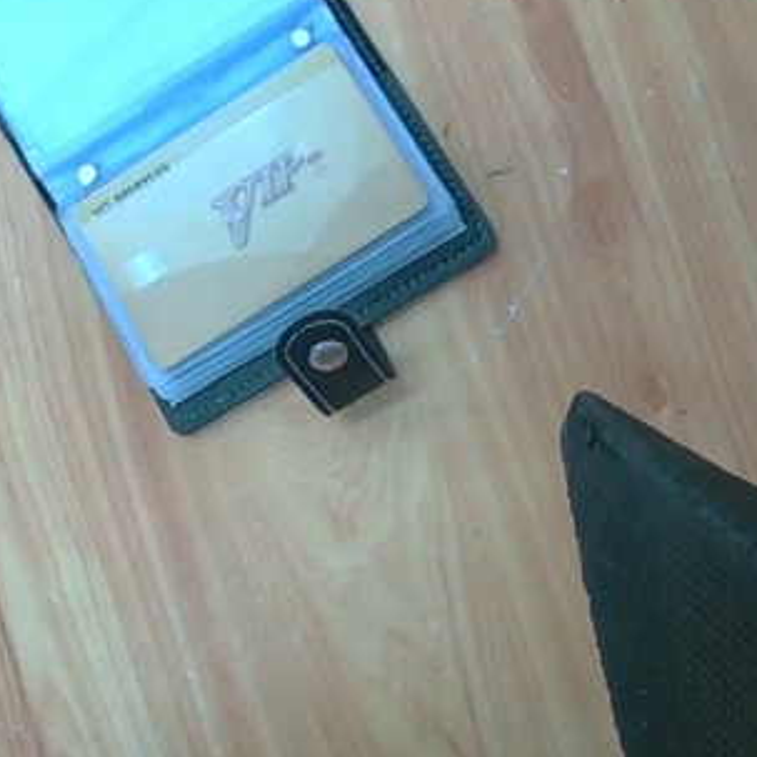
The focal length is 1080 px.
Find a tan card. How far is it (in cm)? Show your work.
Position in the image: (283, 183)
Edges: (115, 290), (378, 122)
Size in the image = √((378 − 115)² + (290 − 122)²) = 312 px
Physical size ≈ 8.4 cm
Distance from the camera = focal length × physical size / size in the image = 1080 × 8.4 / 312 = 29.1 cm
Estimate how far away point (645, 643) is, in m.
0.113
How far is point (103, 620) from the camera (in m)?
0.302
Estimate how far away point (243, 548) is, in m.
0.297
